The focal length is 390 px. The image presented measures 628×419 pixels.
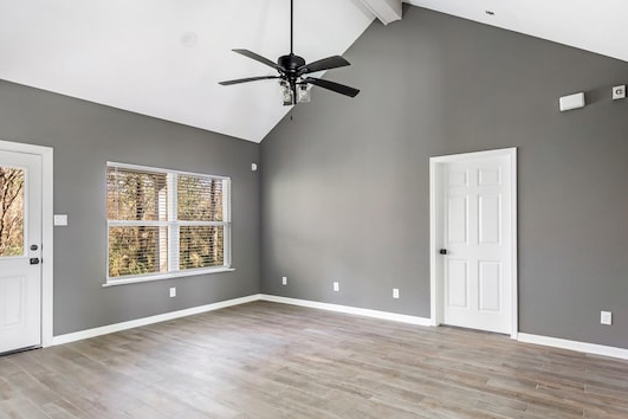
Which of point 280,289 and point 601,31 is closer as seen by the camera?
point 601,31

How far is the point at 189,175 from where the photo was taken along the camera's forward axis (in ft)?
18.7

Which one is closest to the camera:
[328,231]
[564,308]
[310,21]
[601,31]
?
[601,31]

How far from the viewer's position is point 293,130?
244 inches

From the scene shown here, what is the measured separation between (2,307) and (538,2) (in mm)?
5753

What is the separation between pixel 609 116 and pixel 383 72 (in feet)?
8.66

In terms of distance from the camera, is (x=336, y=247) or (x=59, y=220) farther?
(x=336, y=247)

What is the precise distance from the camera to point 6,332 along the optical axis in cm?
398

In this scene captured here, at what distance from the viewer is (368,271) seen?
5342 mm

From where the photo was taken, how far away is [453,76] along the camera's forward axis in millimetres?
4577

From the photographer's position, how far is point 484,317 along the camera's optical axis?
177 inches

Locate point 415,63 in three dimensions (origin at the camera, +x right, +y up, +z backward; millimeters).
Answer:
(1301, 1866, -4889)

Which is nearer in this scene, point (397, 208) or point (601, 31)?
point (601, 31)

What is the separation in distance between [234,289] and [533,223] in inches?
171

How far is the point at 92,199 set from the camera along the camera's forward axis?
462 cm

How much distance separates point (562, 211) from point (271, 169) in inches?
167

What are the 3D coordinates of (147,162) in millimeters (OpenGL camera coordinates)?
(-2177, 612, -5130)

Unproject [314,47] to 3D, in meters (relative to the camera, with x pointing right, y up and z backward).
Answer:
(0.00, 2.25, -5.38)

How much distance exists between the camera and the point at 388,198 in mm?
5176

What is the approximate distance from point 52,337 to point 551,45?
6088mm

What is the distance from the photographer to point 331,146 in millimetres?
5752

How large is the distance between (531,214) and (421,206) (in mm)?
1256

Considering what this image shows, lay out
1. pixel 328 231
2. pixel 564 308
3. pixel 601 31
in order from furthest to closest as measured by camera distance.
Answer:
pixel 328 231 > pixel 564 308 > pixel 601 31
